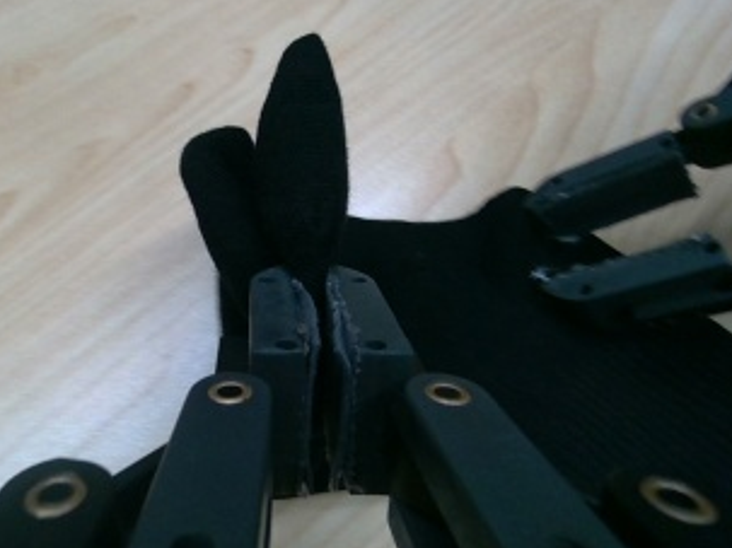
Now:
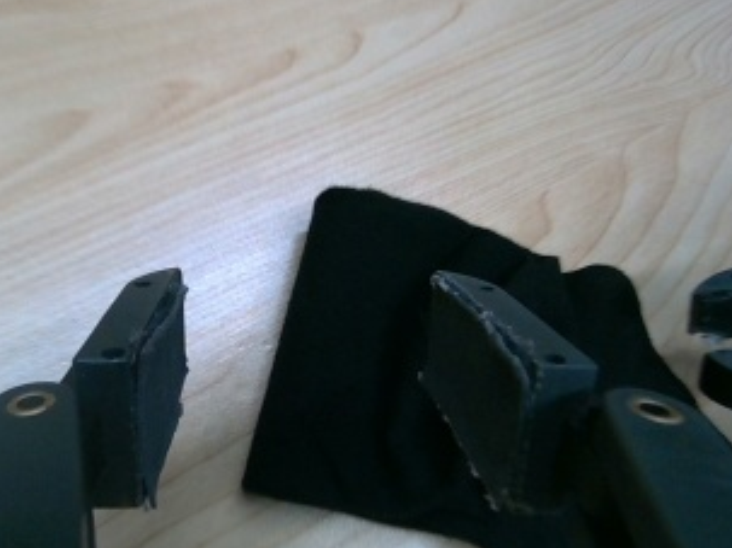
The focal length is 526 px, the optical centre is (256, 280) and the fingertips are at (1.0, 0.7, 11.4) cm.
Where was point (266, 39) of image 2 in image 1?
[164, 80]
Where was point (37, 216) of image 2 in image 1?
out of view
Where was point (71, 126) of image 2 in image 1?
[3, 207]
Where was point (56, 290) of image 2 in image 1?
[7, 346]
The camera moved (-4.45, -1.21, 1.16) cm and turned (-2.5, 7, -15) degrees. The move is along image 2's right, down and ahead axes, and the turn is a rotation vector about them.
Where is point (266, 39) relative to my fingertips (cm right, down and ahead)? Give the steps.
In image 1: (164, 80)
Lens distortion: small
Corrected for the turn = (164, 80) rotated by (2.5, -7, 15) degrees = (155, 22)
Disparity in x = 155 - 266 = -111 px
Pixels from centre = 155 - 256 = -101 px
Depth = (focal length * move right - pixels from centre * move ahead) / disparity = (526 * (-4.45) - (-101) * 1.16) / (-111) = (-2340.7 - (-117.16)) / (-111) = -2223.54 / (-111) = 20.0 cm
Right of the camera = (x - centre x) * depth / focal length = (266 - 256) * 20.0 / 526 = 0.4 cm
Down from the camera = (y - centre y) * depth / focal length = (39 - 280) * 20.0 / 526 = -9.2 cm
From the fingertips = (right, down, depth) - fingertips = (0.4, -9.2, 20.0) - (1.0, 0.7, 11.4) = (-0.6, -9.9, 8.6) cm
Is that point where the fingertips would close? no
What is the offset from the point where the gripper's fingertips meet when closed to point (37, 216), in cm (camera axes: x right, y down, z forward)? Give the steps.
In image 1: out of view, so can't triangulate
Depth by eye ≈ 14.7 cm
Right of the camera = (x - centre x) * depth / focal length = (37 - 256) * 14.7 / 526 = -6.1 cm
Down from the camera = (y - centre y) * depth / focal length = (216 - 280) * 14.7 / 526 = -1.8 cm
From the fingertips = (right, down, depth) - fingertips = (-6.1, -1.8, 14.7) - (1.0, 0.7, 11.4) = (-7.1, -2.5, 3.3) cm
Is that point where the fingertips would close? no
